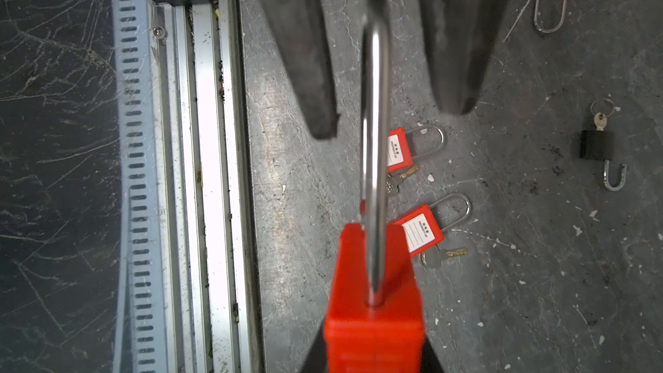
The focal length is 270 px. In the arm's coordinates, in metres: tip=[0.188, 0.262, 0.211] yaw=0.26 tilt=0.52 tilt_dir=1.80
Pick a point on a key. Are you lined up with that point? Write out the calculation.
Key: at (445, 253)
Spot straight below the gripper: (368, 324)
Error right in the image ≈ 0.087 m
Error up in the image ≈ -0.026 m (measured parallel to the ground, though from here the point appears above the landing spot)
Image right, in the arm's axes = (cos(yaw), sin(yaw)) = (cos(0.26), sin(0.26)) = (0.966, 0.257)
Image up, in the arm's axes = (-sin(yaw), cos(yaw)) = (-0.257, 0.966)
Move = error right * image right + error up * image up = 0.087 * (0.966, 0.257) + (-0.026) * (-0.257, 0.966) = (0.091, -0.003) m
Goal = tip + move = (0.188, 0.262) + (0.091, -0.003) = (0.279, 0.259) m
Distance to move = sqrt(0.091^2 + (-0.003)^2) = 0.091 m
Lined up (within 0.02 m)? 0.091 >= 0.02, so no
